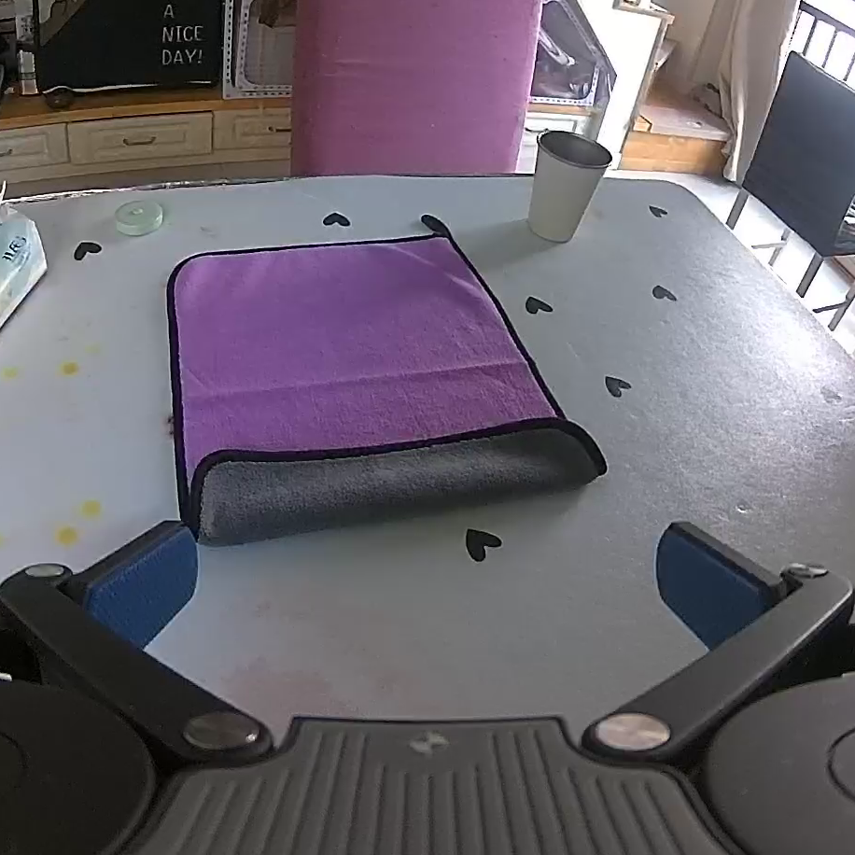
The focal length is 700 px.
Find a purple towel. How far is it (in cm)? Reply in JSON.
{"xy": [345, 348], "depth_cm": 56.9}
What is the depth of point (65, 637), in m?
0.076
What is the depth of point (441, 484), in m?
0.466
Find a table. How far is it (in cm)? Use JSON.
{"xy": [709, 357], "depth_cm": 65.1}
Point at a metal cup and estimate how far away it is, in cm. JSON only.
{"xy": [565, 185], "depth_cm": 70.6}
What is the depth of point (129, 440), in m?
0.465
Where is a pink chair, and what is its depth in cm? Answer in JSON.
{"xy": [415, 68], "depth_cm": 194.7}
